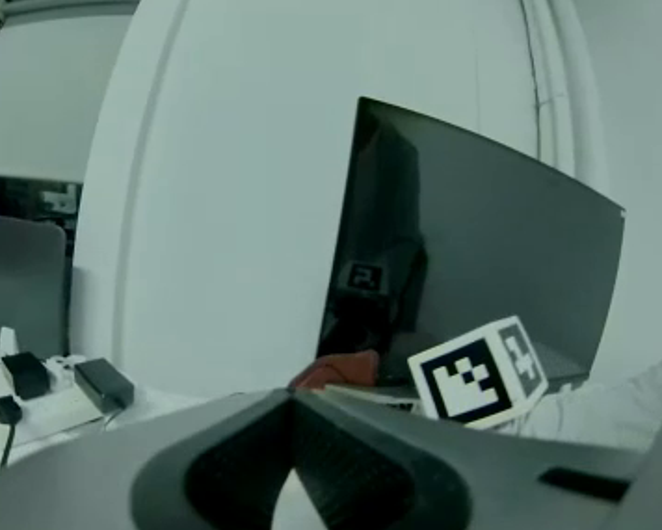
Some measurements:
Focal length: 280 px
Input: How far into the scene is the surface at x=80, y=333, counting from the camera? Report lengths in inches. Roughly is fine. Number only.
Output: 16
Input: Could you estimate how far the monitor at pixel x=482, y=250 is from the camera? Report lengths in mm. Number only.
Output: 361
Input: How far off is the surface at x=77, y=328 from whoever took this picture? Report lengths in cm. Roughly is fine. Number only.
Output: 41
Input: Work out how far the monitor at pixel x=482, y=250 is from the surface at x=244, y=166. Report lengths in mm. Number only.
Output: 428
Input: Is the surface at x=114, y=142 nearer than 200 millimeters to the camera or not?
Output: No.
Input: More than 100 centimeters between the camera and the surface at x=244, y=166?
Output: No.
